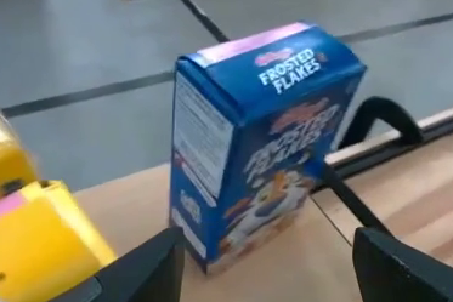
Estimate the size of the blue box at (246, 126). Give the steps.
Real size ≈ 12.5 cm
Endpoints: (195, 253), (287, 25)
Size in the image = √((287 - 195)² + (253 - 25)²) = 246 px
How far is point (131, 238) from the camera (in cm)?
23.2
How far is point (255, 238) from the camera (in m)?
0.224
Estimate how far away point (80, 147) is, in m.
1.595
